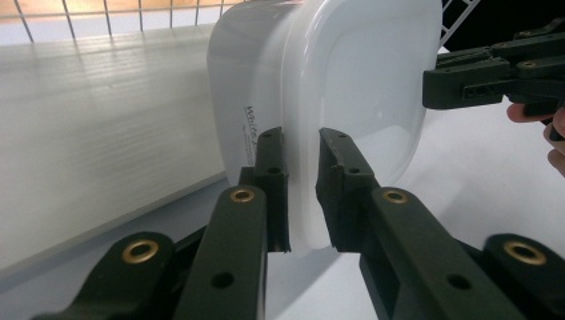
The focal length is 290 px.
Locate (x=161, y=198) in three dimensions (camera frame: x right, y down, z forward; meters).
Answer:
(-0.071, 0.022, 0.169)

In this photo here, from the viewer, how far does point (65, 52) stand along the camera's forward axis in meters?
0.209

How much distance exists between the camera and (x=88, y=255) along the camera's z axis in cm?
15.2

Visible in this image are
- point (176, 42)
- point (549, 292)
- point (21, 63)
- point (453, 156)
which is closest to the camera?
point (549, 292)

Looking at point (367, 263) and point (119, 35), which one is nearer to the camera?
point (367, 263)

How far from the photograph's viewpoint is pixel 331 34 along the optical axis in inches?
4.25

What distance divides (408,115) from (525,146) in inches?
11.65

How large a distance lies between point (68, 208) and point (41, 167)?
0.031 m

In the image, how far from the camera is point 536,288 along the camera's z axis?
0.172 feet

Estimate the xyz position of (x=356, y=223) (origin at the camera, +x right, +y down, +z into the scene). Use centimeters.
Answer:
(2.2, 1.8, 8.5)

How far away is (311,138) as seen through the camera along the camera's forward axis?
113 mm

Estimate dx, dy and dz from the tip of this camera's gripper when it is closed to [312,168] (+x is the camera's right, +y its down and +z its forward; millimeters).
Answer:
(2, 2, 7)

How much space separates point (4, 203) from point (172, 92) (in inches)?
4.67

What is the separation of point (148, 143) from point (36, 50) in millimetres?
111

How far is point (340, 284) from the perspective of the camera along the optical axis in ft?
0.611

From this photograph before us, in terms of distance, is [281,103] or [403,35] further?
[403,35]

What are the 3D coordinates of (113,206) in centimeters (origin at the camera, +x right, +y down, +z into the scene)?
(-9.2, 2.5, 15.7)

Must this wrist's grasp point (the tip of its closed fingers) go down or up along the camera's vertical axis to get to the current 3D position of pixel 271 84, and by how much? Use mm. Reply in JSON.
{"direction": "up", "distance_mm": 33}

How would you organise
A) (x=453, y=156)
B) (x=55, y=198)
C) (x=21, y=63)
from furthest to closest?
(x=453, y=156) > (x=21, y=63) > (x=55, y=198)

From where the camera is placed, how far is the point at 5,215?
5.48 inches

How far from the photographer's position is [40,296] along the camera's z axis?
0.136 meters

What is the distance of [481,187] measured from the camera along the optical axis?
288 millimetres

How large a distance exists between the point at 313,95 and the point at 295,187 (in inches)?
1.46

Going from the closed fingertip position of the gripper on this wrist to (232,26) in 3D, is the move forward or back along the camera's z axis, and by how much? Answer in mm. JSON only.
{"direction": "forward", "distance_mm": 23}

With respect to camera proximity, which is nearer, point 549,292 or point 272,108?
point 549,292

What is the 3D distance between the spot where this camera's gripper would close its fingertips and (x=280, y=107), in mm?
26

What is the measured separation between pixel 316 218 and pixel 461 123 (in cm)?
30.0
